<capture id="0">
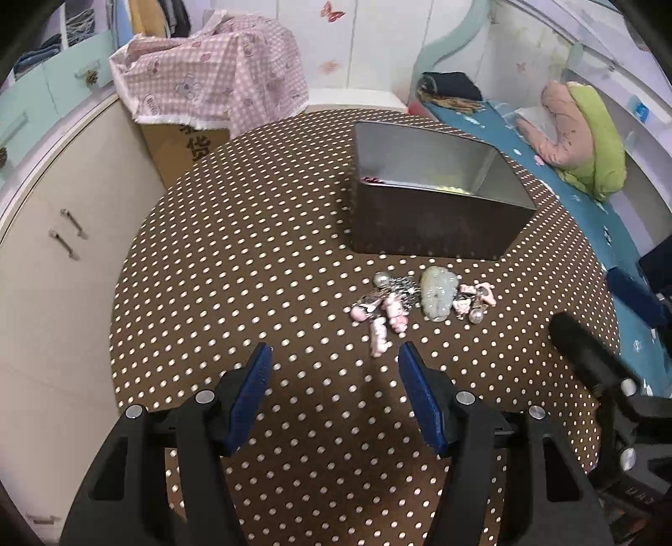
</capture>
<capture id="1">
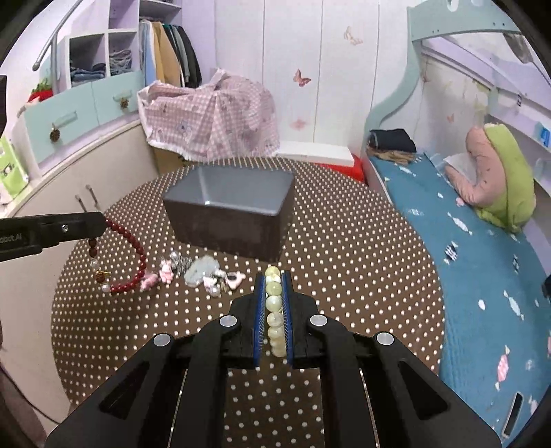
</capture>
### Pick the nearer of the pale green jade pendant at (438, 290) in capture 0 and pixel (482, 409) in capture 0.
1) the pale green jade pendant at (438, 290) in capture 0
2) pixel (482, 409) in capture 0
2) pixel (482, 409) in capture 0

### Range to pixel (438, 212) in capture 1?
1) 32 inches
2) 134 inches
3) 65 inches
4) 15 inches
1) 32 inches

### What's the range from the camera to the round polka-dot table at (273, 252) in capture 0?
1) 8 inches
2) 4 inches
1) 8 inches

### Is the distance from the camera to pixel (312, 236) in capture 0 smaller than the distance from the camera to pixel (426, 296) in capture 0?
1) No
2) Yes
1) No

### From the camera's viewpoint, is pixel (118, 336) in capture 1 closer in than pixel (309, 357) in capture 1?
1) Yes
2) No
2) No

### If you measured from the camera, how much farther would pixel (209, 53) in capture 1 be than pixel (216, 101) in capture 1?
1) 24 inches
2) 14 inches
2) 14 inches

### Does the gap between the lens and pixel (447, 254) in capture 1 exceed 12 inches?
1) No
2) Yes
2) Yes

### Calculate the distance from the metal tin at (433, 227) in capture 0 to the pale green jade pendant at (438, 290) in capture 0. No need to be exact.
2 inches.

